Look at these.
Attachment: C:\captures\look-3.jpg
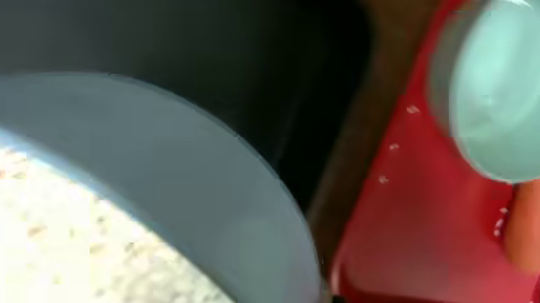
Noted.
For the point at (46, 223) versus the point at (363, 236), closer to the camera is the point at (46, 223).
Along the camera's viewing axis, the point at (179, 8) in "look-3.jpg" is 0.210 metres out.
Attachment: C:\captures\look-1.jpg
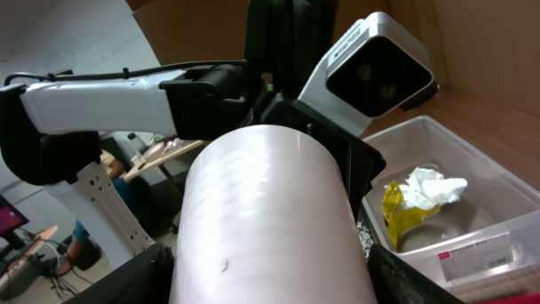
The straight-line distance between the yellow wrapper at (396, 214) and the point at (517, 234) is 0.170 metres.
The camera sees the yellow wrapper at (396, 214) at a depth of 0.480 metres.
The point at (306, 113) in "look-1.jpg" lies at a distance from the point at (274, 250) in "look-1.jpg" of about 0.109 metres.
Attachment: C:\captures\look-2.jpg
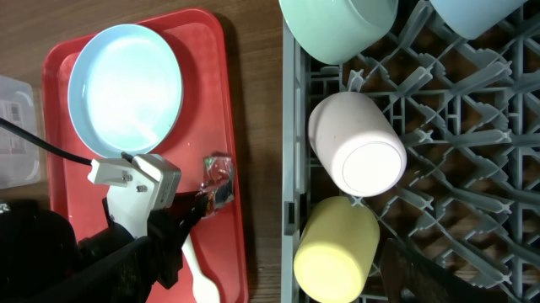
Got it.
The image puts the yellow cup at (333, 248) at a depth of 0.210 metres.
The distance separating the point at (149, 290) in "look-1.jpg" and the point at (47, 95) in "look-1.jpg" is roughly 0.311 metres.
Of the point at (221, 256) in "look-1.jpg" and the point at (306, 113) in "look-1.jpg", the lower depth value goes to the point at (221, 256) in "look-1.jpg".
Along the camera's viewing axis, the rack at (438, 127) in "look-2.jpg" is 0.280 metres out.
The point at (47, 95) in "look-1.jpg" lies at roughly 0.296 metres from the camera.
